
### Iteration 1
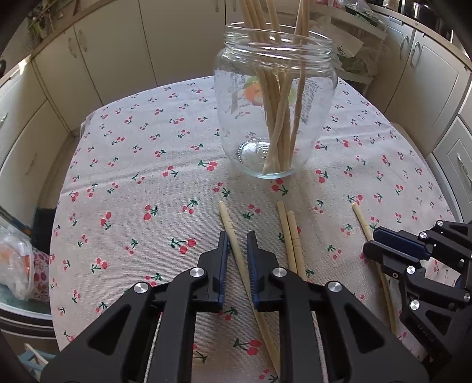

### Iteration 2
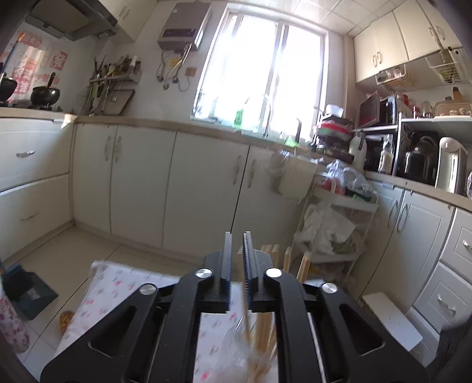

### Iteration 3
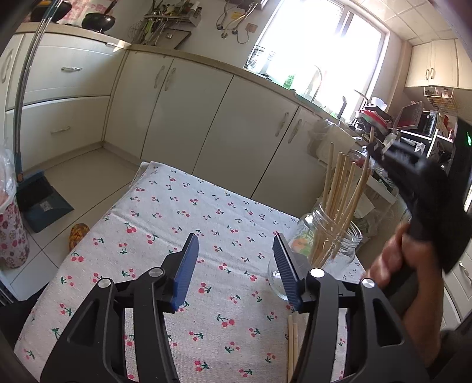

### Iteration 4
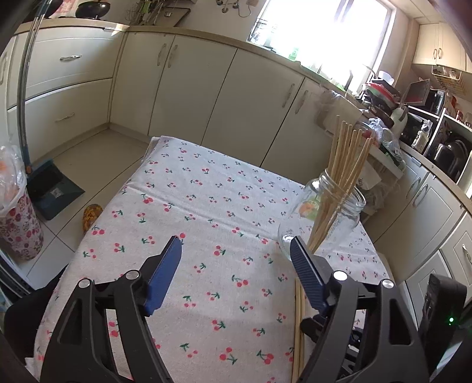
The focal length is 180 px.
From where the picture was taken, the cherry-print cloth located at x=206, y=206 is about 9.7 inches away.
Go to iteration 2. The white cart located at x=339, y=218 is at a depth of 28.4 inches.
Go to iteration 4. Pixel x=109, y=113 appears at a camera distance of 38.1 inches.
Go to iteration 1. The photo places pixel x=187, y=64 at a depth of 27.9 inches.
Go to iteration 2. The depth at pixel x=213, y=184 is 35.5 inches.
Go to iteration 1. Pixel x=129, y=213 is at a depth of 5.5 inches.
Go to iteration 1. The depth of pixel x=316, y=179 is 6.2 inches.
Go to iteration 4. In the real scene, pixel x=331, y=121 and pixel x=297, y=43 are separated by 36.1 inches, point to point.
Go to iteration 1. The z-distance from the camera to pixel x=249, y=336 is 3.6 inches.
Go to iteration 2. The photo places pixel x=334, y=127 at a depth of 42.6 inches.
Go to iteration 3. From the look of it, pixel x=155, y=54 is 29.8 inches from the camera.
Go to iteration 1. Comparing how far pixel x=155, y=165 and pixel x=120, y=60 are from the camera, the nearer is pixel x=155, y=165.
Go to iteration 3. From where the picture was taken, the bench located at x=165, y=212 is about 9.6 inches away.
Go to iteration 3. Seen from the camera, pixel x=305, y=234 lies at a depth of 7.0 inches.
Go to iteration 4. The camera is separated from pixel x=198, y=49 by 28.5 inches.
